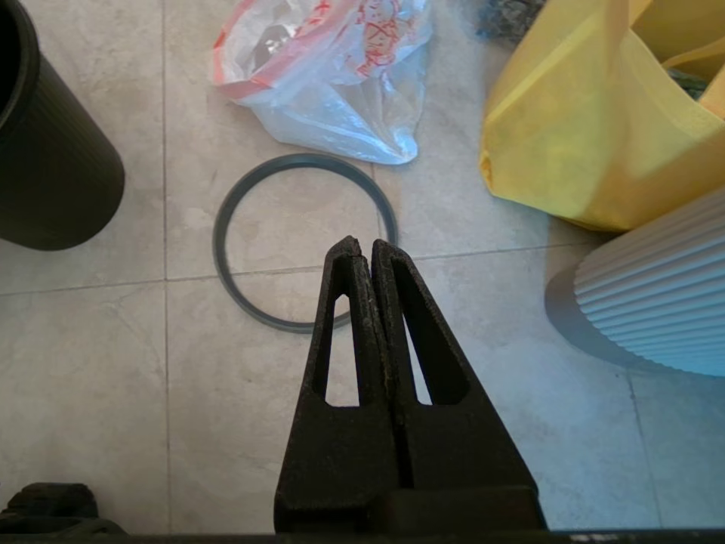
| the point at column 216, row 144 z distance from camera | 28 inches |
| the point at column 646, row 211 distance to camera | 21 inches |
| spatial distance the point at column 282, row 230 to the point at column 216, row 144 | 7 inches |
| farther from lens, the point at column 1, row 207 or the point at column 282, row 230 | the point at column 282, row 230 |
